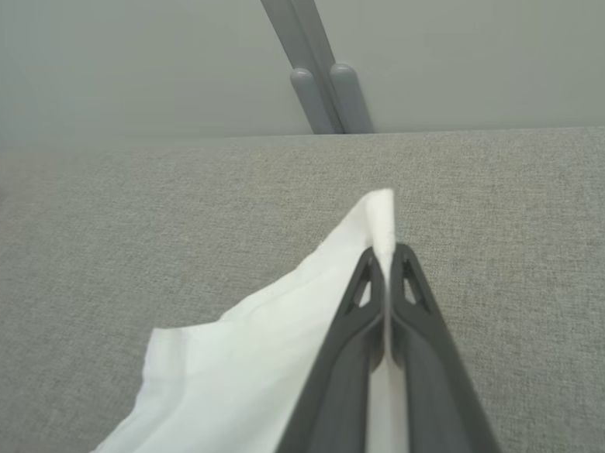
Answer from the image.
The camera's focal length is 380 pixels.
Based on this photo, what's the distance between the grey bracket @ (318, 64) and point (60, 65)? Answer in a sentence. Taking depth into account, the grey bracket @ (318, 64) and point (60, 65) are 49.3 cm apart.
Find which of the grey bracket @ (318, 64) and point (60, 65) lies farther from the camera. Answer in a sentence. When the grey bracket @ (318, 64) and point (60, 65) are compared by camera distance, the farther is point (60, 65).
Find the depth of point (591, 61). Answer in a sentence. The z-distance from the camera to point (591, 61) is 43.4 cm.
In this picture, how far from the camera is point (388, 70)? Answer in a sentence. The estimated depth of point (388, 70) from the camera is 55.3 cm.
